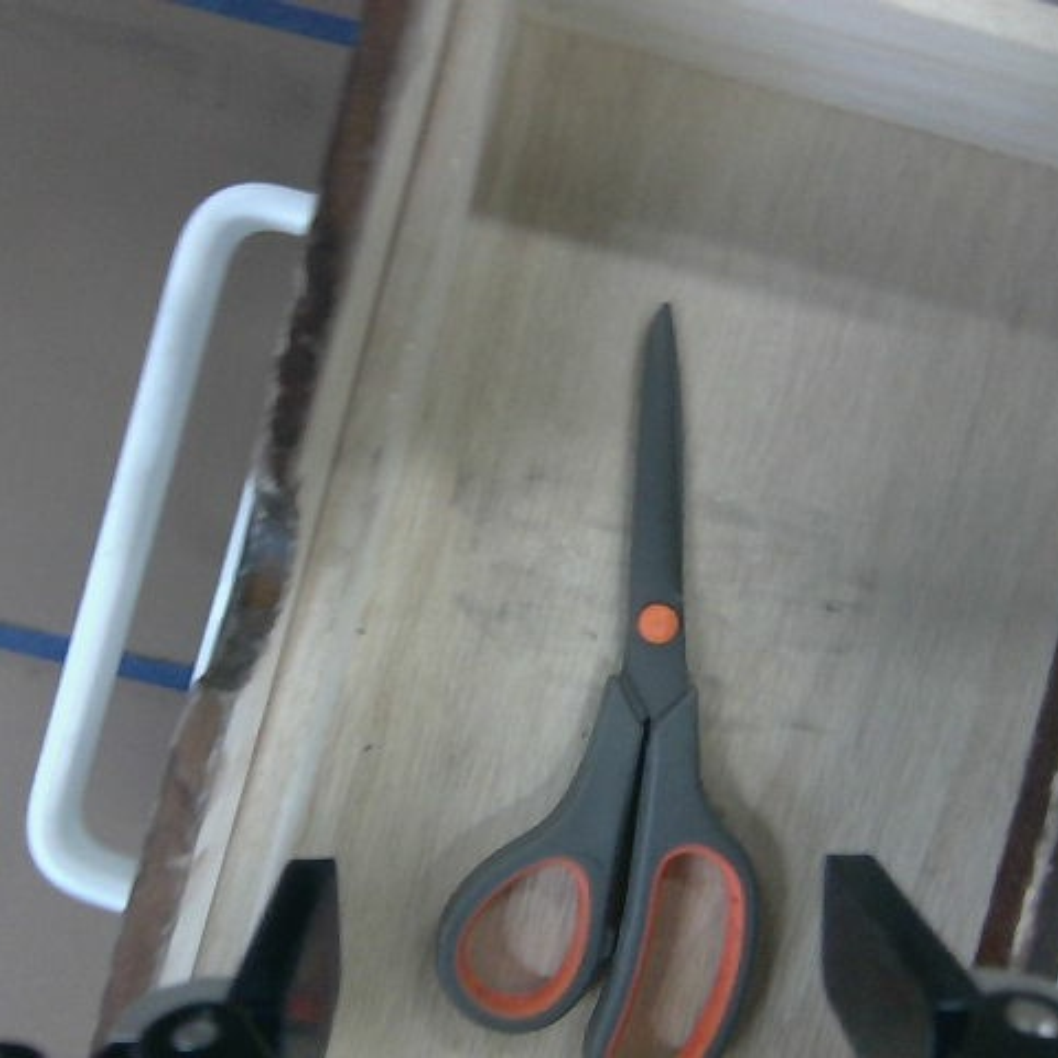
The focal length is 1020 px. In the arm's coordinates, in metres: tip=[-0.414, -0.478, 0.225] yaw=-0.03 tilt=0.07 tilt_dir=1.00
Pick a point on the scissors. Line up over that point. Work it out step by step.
Scissors: pixel (631, 832)
Going straight down, the gripper lands at: (532, 736)
Offset right in the picture ≈ 0.024 m
Offset up in the picture ≈ -0.023 m
Picture right, in the arm's axes = (cos(yaw), sin(yaw)) = (cos(-0.03), sin(-0.03)) = (1.000, -0.030)
Picture up, in the arm's axes = (-sin(yaw), cos(yaw)) = (0.030, 1.000)
Move = offset right × picture right + offset up × picture up = 0.024 × (1.000, -0.030) + (-0.023) × (0.030, 1.000) = (0.023, -0.024) m
Goal = tip + move = (-0.414, -0.478) + (0.023, -0.024) = (-0.391, -0.502) m
Length of the move = √(0.023² + (-0.024)²) = 0.033 m
Lined up already (within 0.02 m)? 0.033 ≥ 0.02, so no
